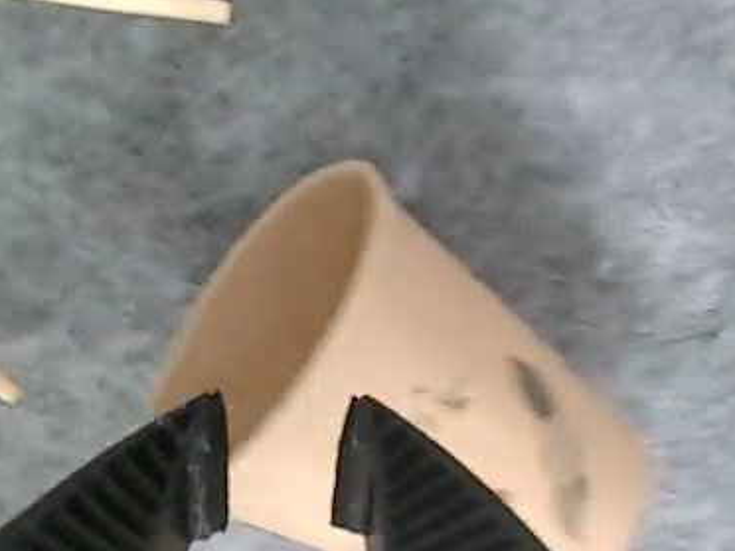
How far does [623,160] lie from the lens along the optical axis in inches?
7.81

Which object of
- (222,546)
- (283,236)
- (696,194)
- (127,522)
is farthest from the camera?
(222,546)

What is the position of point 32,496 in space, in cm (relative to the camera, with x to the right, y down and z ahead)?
(-8.7, 5.8, 22.6)

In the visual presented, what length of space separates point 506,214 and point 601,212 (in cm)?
2.1

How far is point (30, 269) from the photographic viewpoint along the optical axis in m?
0.201

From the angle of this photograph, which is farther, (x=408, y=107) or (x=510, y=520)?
(x=408, y=107)

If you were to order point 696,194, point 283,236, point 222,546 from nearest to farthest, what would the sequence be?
point 283,236
point 696,194
point 222,546

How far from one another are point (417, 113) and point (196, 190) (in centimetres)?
5.1

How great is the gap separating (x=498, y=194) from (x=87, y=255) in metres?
0.094

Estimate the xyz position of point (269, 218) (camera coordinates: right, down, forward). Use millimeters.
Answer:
(-20, -12, 180)

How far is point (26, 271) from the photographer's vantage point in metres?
0.201

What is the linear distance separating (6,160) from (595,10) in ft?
0.420

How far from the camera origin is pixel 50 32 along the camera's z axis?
0.591ft

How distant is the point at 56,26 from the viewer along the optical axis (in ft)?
0.590

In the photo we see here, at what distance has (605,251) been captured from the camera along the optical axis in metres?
0.207

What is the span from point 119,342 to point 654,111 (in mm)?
131

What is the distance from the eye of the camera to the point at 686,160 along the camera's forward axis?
0.199 meters

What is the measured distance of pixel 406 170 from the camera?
196 millimetres

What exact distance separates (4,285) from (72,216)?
0.024 m

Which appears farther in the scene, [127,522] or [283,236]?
[283,236]

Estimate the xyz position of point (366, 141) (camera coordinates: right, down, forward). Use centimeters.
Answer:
(0.0, -2.9, 19.3)

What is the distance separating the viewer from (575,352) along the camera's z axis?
217mm

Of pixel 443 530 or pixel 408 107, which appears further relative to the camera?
pixel 408 107
